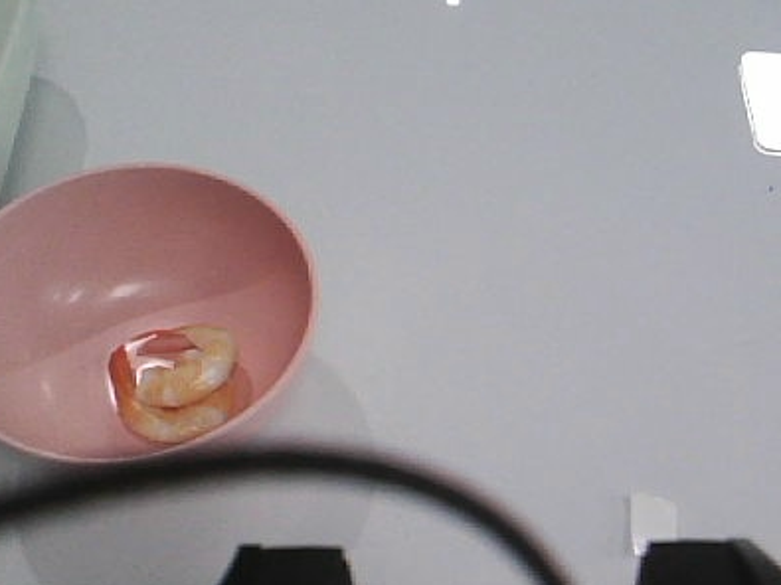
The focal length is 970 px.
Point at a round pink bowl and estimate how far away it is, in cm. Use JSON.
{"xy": [109, 255], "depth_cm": 40.4}
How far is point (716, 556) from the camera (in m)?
0.11
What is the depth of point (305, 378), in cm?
41.4
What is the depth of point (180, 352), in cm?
39.1
